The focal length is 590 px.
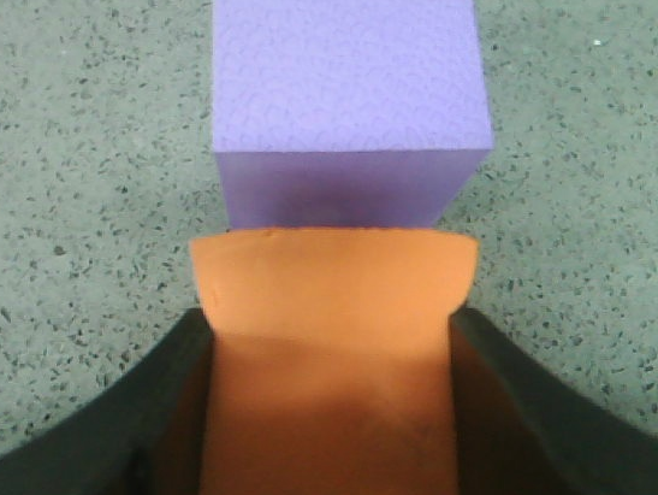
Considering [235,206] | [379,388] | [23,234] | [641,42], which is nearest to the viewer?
[379,388]

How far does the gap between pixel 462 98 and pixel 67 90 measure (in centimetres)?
12.8

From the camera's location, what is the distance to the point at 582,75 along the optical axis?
204 mm

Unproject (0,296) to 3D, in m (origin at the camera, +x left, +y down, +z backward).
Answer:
(0.092, 0.014, -0.168)

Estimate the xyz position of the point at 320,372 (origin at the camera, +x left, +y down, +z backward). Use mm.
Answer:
(2, 22, -107)

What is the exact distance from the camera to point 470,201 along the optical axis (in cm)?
18.7

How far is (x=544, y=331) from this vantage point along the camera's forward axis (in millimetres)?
177

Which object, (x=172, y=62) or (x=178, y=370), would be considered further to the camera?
(x=172, y=62)

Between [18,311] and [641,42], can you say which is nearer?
[18,311]

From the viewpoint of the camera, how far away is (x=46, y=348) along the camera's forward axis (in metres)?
0.165

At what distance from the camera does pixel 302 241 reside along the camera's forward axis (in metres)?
0.111

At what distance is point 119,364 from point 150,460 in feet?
0.315

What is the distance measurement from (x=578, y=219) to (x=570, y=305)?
1.11 inches

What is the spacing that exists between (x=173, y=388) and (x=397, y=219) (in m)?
0.091

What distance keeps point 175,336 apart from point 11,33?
0.469ft

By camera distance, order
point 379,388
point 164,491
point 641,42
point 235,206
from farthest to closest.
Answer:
1. point 641,42
2. point 235,206
3. point 379,388
4. point 164,491

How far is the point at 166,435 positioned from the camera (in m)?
0.082

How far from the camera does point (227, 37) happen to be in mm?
128

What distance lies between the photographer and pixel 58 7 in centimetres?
19.5

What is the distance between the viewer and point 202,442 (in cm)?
10.5

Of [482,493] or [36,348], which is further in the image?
[36,348]

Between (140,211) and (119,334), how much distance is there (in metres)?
0.036

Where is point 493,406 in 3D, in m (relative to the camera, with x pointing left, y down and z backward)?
(-0.025, 0.024, -0.090)
